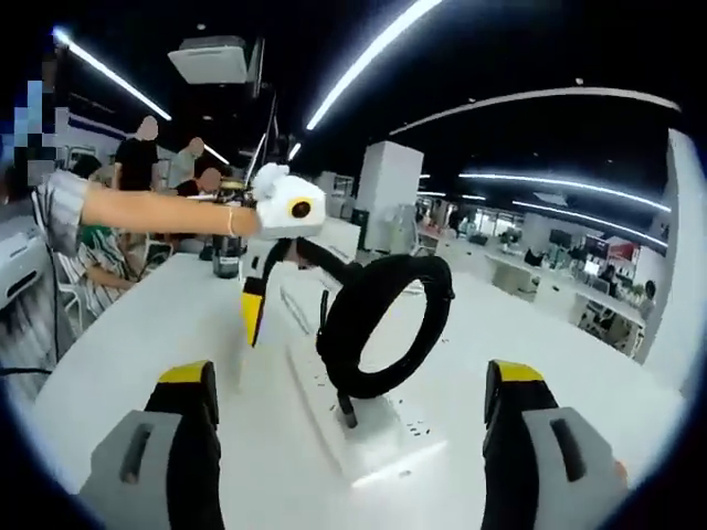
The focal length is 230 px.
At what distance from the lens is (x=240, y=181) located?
455 mm

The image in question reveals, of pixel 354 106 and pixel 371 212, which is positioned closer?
pixel 354 106

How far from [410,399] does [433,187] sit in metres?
5.413

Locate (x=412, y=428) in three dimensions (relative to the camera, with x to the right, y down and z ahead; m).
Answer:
(0.063, 0.169, 0.190)

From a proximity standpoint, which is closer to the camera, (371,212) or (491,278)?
(491,278)

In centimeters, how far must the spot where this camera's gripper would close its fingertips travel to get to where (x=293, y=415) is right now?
13.6

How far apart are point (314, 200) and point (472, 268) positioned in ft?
8.300

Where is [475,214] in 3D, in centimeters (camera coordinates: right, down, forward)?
(251.9, -101.1, 419.0)

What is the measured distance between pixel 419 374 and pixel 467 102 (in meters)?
3.350

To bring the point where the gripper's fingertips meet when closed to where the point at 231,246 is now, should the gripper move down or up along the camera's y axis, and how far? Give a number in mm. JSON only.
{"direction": "up", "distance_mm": 96}

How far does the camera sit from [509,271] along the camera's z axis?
2.280 metres

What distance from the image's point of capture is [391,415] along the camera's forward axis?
0.196 meters

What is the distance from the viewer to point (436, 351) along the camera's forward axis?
35.7 cm

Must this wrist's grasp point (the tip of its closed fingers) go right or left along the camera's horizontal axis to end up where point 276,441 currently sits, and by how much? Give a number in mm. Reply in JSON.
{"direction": "left", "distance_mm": 78}

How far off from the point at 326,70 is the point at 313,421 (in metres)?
3.406

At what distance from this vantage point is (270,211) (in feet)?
0.861

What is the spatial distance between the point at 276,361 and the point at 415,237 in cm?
304.6

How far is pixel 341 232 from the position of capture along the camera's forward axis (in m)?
2.268

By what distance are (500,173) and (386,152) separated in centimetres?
234.3

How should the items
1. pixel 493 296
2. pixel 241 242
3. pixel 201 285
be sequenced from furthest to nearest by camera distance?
pixel 493 296, pixel 241 242, pixel 201 285

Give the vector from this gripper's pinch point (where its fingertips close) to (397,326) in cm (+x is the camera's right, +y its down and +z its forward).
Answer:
(7.7, 6.5, 30.9)

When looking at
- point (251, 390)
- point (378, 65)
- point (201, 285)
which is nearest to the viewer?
point (251, 390)

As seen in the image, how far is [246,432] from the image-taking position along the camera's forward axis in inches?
6.15

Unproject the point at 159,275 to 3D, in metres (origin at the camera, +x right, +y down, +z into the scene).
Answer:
(-0.438, 0.025, 0.400)

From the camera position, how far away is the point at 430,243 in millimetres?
3128

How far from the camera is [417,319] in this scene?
1.570ft

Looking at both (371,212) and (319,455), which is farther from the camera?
(371,212)
